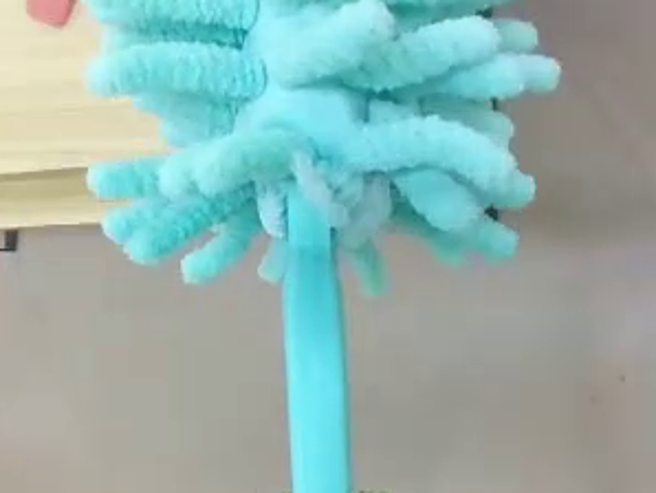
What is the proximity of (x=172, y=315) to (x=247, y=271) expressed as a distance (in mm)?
69

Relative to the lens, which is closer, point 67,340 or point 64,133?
point 64,133

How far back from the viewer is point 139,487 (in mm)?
591

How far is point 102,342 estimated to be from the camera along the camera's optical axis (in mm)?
609

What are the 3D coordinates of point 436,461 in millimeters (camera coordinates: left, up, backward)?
(-78, -147, -539)

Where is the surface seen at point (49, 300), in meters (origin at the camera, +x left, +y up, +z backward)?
(0.227, -0.042, -0.624)

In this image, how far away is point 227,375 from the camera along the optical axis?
58.1 centimetres

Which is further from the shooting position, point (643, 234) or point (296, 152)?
point (643, 234)

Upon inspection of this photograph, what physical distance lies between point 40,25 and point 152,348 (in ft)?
1.24

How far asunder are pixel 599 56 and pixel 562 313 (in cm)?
18.1

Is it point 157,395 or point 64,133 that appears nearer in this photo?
point 64,133

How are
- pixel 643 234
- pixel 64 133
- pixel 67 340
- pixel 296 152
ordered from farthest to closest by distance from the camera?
pixel 67 340, pixel 643 234, pixel 64 133, pixel 296 152

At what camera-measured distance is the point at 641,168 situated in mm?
521

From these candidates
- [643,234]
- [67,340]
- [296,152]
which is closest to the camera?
[296,152]

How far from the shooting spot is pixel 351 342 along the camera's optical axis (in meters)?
0.56

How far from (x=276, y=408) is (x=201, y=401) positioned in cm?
6.0

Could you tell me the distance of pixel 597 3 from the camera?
0.54m

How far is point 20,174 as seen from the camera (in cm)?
25.5

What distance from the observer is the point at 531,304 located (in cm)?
53.3

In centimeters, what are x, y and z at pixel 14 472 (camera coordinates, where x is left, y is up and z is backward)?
(26.5, -19.0, -62.2)

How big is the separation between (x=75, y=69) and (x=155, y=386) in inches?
15.14

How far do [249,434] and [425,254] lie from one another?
0.18 metres

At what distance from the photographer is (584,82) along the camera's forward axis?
53.4 cm
